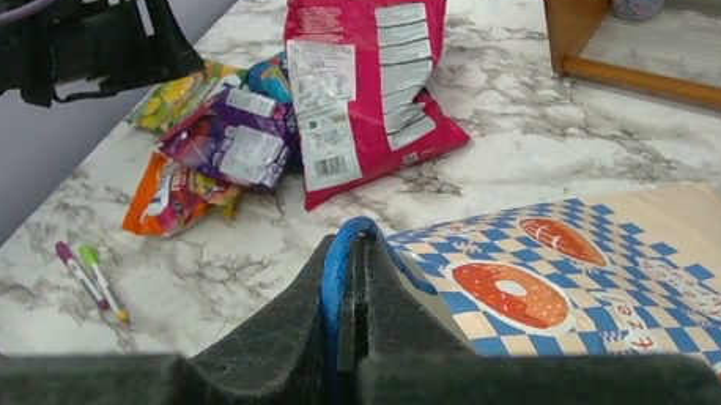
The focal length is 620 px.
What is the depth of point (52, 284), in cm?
73.8
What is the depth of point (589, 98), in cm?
66.9
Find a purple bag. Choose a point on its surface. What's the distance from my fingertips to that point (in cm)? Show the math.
Where the fingertips would meet: pixel (349, 244), depth: about 14.9 cm
Purple bag: pixel (243, 137), depth: about 70.3 cm
Ahead = object depth - fingertip depth = 70.3 - 14.9 = 55.4 cm
Right of the fingertips: about -14.5 cm
Down from the fingertips: about -5.3 cm
Straight-line distance = sqrt(ahead^2 + right^2 + down^2) = sqrt(55.4^2 + (-14.5)^2 + (-5.3)^2) = 57.5 cm
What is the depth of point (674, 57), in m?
0.67
